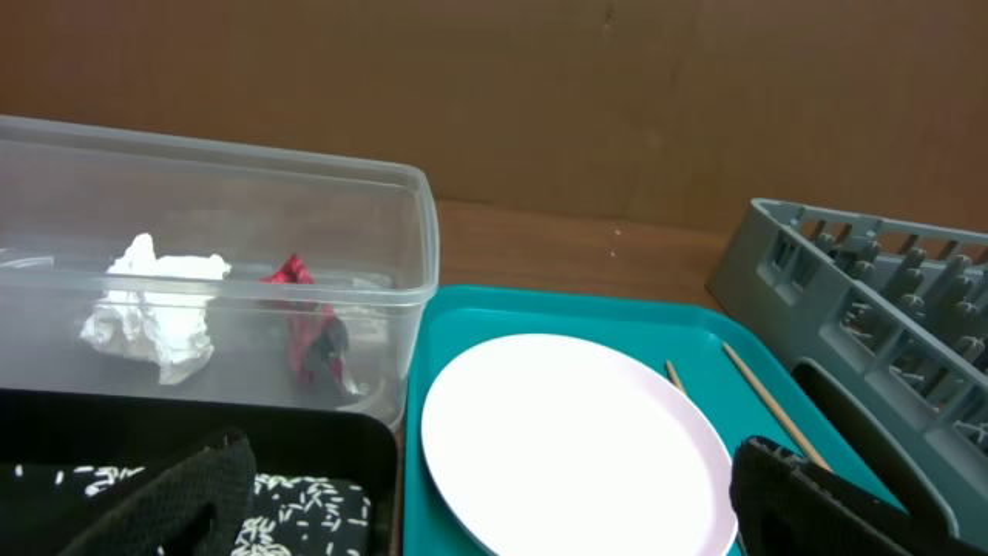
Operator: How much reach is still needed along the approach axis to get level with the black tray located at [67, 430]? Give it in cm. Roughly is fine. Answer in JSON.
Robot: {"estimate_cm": 11}
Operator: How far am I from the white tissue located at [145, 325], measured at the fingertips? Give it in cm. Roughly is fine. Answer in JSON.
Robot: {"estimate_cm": 22}
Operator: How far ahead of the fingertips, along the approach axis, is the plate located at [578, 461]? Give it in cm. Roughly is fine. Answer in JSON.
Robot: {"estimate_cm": 15}
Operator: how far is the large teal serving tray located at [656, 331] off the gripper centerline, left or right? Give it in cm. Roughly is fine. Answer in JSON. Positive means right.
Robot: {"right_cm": 14}
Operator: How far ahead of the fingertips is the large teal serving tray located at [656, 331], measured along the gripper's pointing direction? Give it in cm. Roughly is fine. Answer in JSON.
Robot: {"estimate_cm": 31}
